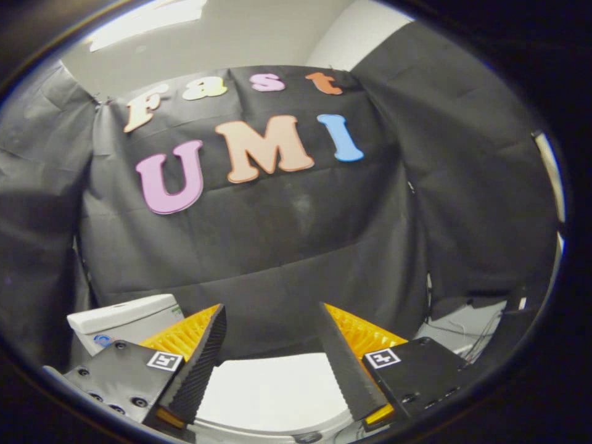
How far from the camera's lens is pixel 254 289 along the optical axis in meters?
0.678

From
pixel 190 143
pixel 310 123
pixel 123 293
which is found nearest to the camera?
pixel 123 293

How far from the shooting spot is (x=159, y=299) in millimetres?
438

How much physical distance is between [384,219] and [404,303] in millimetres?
460

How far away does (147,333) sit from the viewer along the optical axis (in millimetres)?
323

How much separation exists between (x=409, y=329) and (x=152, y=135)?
160.7cm

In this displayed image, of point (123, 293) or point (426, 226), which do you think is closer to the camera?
point (123, 293)

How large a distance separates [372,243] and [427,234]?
1.145 feet

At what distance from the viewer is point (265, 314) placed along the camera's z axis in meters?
0.663

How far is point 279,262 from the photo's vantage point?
0.721m

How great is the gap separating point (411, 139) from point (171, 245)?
1293 mm

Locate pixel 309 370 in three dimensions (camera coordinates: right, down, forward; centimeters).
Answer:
(5.1, 44.5, 39.0)

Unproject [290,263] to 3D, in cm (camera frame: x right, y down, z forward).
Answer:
(-1.8, 17.6, 73.3)

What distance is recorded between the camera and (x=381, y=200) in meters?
0.877

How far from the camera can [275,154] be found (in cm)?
74.4

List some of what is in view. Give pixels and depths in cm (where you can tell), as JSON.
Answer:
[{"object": "toilet tank", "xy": [124, 320], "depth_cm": 27.9}, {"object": "white toilet lid", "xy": [275, 391]}]

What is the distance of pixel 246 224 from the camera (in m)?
0.703
